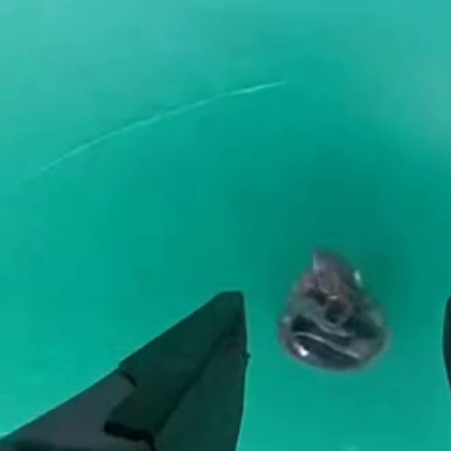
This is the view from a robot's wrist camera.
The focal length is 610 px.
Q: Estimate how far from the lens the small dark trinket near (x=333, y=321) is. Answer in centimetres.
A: 12.9 centimetres
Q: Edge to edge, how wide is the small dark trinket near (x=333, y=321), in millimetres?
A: 23 millimetres
